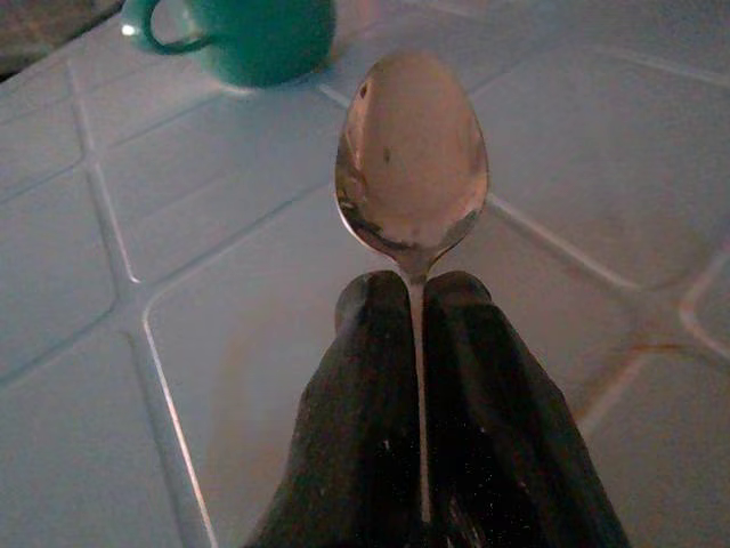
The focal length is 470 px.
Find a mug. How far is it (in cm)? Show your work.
Location: (257, 38)
Edges: (135, 44), (331, 44)
Size in pixels = 331 - 135 = 196 px
True size ≈ 8.7 cm
Distance from the camera = focal length · true size / size in pixels = 470 · 8.7 / 196 = 20.9 cm
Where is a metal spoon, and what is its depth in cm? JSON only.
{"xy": [413, 160], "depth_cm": 11.7}
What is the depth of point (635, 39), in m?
0.207
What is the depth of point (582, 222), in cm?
13.3
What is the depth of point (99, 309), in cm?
13.7
